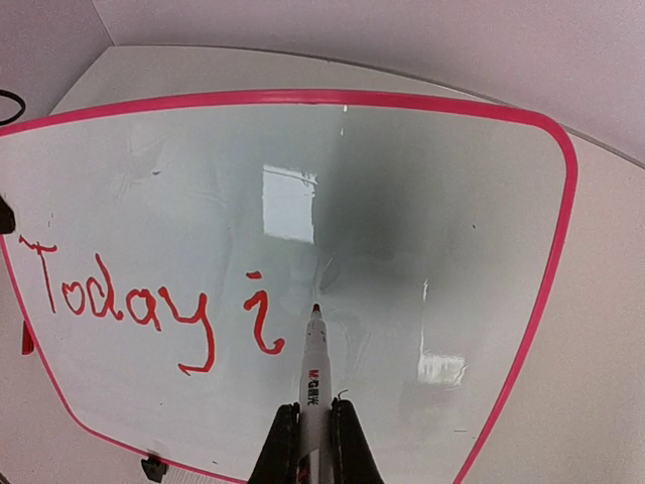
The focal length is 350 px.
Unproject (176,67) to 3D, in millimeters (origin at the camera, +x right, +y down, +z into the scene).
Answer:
(-238, -300, 508)

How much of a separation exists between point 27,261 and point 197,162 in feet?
0.560

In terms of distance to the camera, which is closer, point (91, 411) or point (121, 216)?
point (121, 216)

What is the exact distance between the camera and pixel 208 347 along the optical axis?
188 mm

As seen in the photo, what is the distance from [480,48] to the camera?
367mm

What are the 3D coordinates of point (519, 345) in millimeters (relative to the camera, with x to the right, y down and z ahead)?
(112, 56, 163)

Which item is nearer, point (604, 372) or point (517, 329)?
point (517, 329)

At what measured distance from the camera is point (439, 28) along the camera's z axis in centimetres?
36.6

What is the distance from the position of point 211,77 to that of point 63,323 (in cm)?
42.3

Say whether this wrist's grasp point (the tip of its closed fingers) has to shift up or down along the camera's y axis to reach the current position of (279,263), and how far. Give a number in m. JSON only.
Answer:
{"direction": "up", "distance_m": 0.042}

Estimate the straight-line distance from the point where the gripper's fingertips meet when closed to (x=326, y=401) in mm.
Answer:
7

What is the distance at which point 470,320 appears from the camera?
16.1cm

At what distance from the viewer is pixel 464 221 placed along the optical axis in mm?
144

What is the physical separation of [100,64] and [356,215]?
0.709m

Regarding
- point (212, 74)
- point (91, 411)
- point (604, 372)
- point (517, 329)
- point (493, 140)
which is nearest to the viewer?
point (493, 140)

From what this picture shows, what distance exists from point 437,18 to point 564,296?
36.2 cm

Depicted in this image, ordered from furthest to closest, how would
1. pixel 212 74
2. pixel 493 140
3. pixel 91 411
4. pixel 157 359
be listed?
pixel 212 74, pixel 91 411, pixel 157 359, pixel 493 140

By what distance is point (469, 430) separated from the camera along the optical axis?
18.9 centimetres

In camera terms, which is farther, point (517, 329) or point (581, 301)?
point (581, 301)

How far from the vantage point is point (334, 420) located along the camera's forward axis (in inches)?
3.16

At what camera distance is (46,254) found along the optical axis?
0.187 metres

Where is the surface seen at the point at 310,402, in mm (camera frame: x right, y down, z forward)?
(-2, 47, 94)

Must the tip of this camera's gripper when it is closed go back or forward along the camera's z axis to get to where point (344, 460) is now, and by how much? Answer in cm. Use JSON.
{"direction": "back", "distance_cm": 2.8}

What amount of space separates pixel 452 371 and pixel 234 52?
0.555 meters

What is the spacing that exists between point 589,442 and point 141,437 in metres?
0.433

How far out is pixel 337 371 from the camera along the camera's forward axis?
0.181 meters

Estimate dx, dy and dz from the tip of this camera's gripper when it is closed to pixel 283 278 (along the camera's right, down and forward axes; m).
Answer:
(-0.015, -0.035, 0.072)
